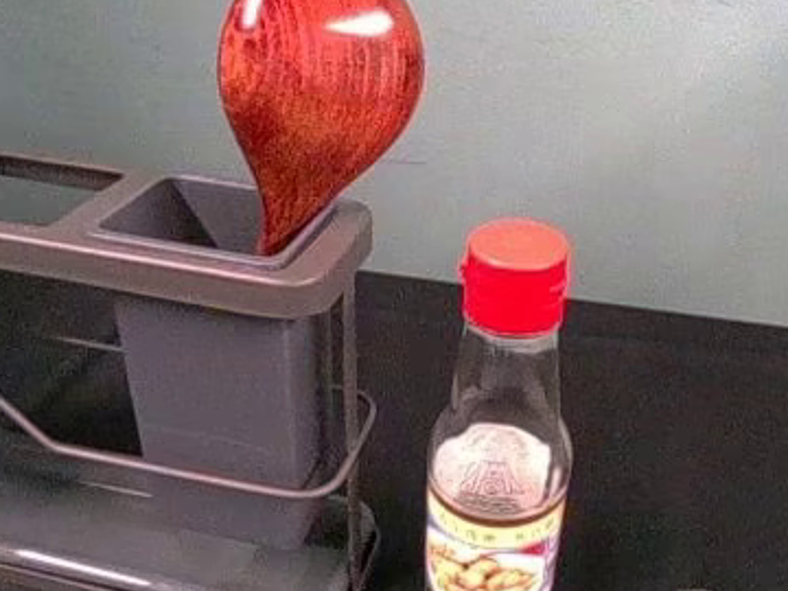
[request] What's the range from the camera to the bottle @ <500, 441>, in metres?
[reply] 0.255 m
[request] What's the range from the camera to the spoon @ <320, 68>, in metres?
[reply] 0.238 m
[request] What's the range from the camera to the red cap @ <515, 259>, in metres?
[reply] 0.233 m
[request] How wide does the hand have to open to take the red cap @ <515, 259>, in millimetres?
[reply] 28 mm
